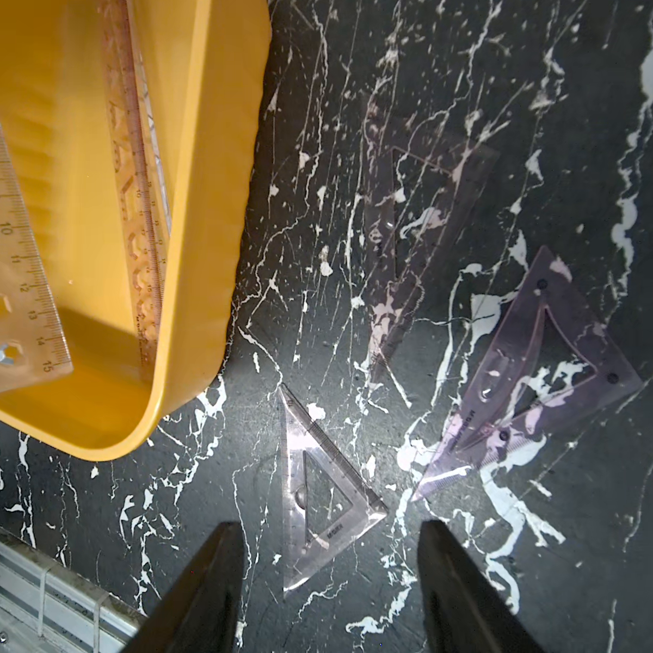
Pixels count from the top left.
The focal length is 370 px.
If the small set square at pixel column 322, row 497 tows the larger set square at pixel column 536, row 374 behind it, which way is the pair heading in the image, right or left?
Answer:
left
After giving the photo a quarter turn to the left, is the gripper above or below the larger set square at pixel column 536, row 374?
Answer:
below
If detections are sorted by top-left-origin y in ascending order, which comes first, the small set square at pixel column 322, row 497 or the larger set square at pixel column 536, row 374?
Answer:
the larger set square
